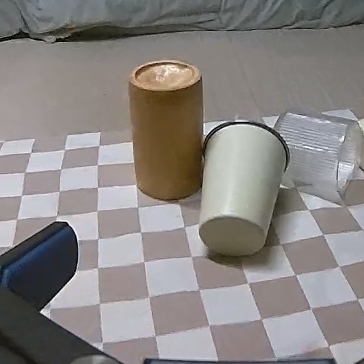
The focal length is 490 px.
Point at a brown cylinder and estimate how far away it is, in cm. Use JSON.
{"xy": [166, 130], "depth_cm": 43.4}
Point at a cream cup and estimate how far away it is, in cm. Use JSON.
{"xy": [240, 189], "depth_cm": 39.7}
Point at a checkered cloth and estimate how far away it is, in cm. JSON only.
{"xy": [122, 264], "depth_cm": 38.7}
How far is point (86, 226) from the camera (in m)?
0.425
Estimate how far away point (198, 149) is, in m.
0.461
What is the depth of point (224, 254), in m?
0.399
